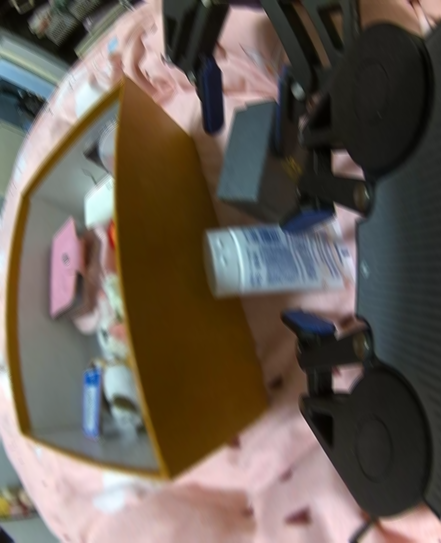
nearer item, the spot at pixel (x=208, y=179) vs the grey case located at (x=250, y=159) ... The grey case located at (x=250, y=159)
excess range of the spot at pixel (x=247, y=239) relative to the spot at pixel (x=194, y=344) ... 28 mm
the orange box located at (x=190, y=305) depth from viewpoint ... 130 mm
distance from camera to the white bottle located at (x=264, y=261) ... 146 mm
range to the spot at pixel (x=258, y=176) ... 138 mm
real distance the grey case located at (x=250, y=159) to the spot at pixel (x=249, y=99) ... 141 mm
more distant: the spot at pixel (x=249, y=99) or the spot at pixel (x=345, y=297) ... The spot at pixel (x=249, y=99)
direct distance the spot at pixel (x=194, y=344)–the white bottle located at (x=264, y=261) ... 61 mm
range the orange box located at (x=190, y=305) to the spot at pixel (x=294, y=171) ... 114 mm
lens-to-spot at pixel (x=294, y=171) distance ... 162 mm
